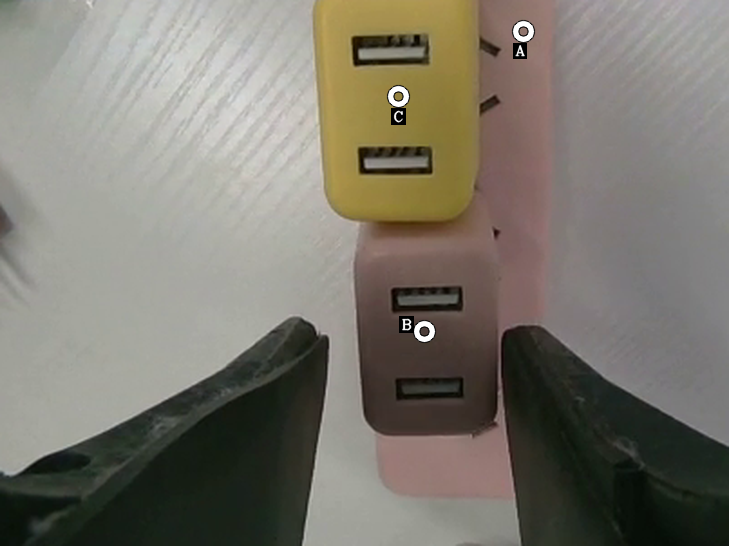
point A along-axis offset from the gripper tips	0.05m
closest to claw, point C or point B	point B
